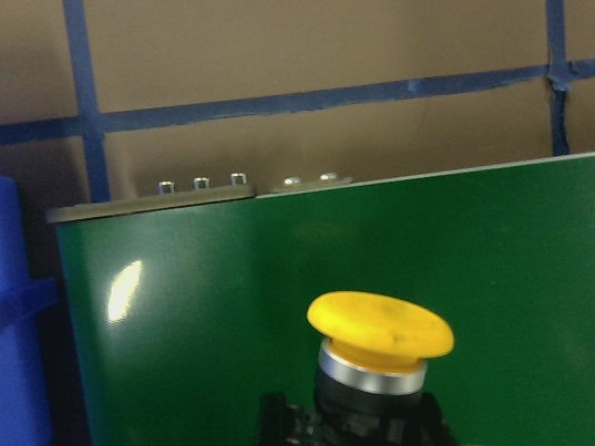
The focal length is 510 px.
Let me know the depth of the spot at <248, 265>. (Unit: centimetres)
20.2

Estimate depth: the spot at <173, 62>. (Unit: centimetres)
26.5

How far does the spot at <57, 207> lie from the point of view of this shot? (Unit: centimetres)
26.6

